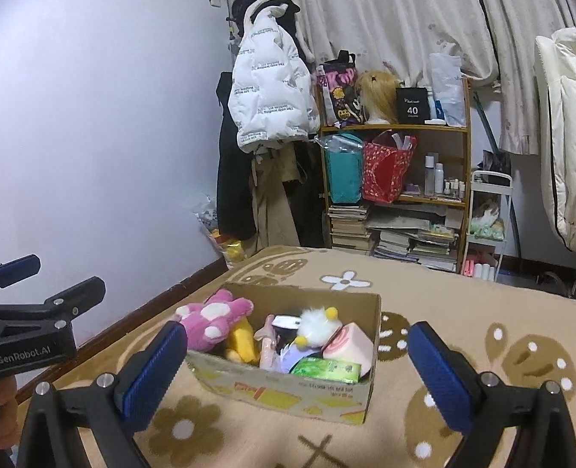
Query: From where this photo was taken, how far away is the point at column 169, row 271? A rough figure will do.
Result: 1.29 meters
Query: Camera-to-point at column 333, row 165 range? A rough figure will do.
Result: 1.15 meters
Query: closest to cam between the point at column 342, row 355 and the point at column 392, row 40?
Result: the point at column 342, row 355
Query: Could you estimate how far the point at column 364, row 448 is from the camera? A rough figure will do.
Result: 0.23 meters
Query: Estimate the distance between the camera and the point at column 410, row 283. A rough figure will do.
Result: 0.52 meters
